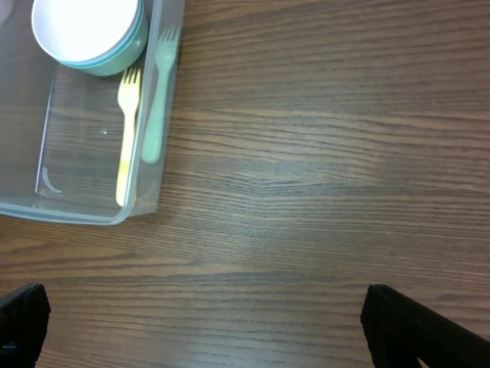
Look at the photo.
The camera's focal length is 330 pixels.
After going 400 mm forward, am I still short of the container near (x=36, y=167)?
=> No
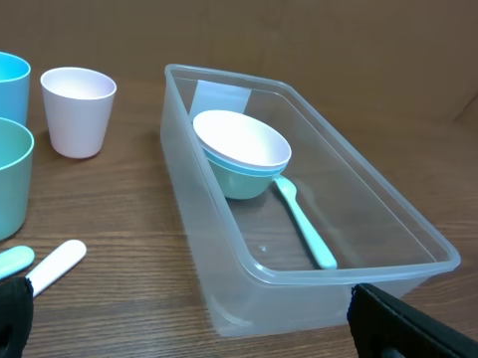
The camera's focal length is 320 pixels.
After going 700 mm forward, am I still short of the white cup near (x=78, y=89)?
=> No
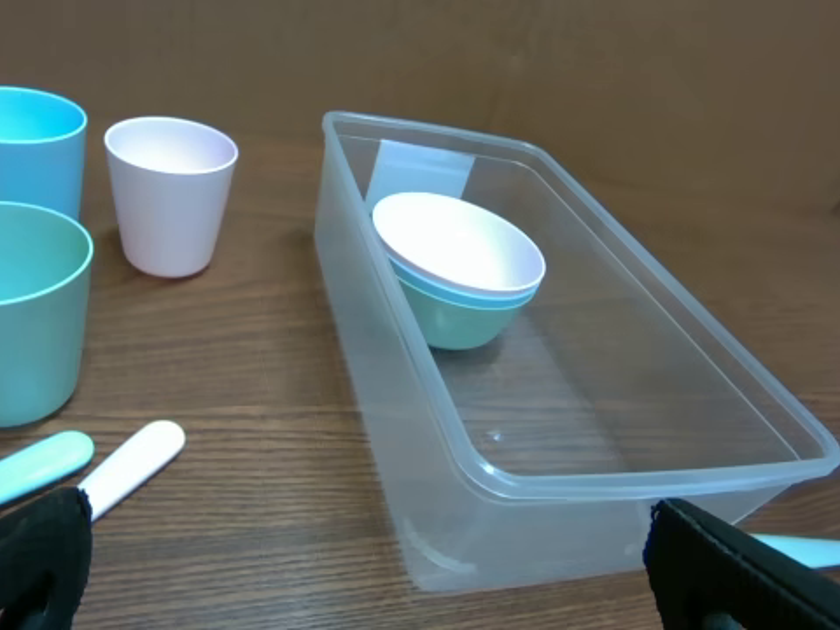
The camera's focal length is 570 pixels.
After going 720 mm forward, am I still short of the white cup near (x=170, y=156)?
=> No
